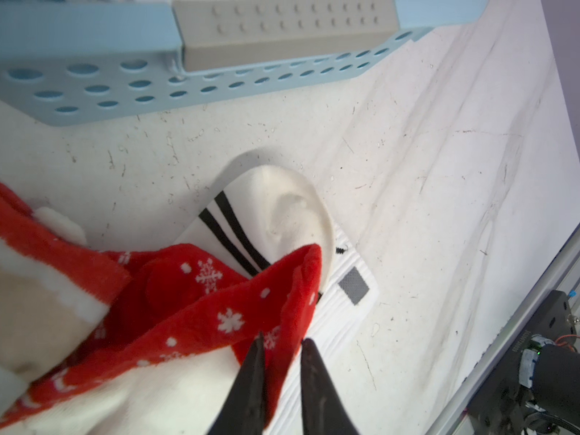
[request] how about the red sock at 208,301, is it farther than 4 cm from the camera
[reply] yes
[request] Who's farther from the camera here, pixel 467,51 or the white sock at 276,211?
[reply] pixel 467,51
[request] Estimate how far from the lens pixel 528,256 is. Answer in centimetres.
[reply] 28.9
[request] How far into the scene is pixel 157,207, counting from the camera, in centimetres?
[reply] 13.3
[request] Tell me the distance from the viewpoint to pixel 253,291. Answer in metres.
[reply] 0.098
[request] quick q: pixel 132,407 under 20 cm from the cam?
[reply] yes
